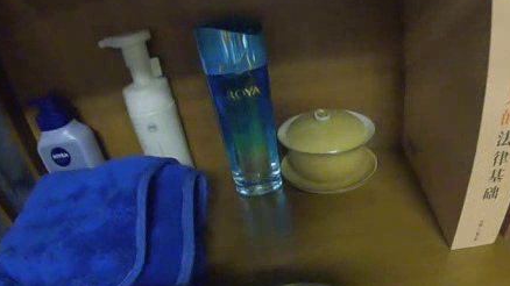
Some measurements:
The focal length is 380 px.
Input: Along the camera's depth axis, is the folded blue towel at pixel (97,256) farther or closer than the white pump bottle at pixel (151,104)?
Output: closer
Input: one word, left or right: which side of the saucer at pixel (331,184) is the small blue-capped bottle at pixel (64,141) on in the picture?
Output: left
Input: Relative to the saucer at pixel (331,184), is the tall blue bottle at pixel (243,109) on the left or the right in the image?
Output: left
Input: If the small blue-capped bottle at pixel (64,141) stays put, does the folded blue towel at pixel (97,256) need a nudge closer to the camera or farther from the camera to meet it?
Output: farther
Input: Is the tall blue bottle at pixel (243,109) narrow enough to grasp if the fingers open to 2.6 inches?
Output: yep
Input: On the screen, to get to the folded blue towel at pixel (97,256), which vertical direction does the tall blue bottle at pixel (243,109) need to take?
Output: down
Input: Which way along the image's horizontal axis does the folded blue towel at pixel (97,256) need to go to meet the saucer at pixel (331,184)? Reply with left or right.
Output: right
